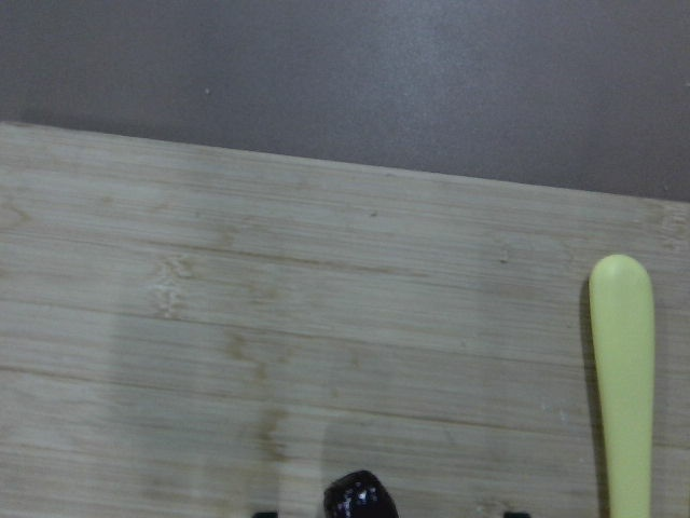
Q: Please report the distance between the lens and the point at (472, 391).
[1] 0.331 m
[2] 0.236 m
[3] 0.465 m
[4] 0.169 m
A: [4]
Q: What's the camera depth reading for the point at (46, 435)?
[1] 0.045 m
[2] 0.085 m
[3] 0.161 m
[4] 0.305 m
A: [3]
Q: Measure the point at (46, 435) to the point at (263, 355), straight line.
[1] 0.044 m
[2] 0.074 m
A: [2]
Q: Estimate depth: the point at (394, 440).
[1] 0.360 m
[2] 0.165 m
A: [2]
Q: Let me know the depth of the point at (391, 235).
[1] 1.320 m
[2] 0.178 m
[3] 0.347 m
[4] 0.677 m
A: [2]
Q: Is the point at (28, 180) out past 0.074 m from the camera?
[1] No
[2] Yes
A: [2]
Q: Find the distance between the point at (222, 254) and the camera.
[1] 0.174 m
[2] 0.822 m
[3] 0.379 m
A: [1]
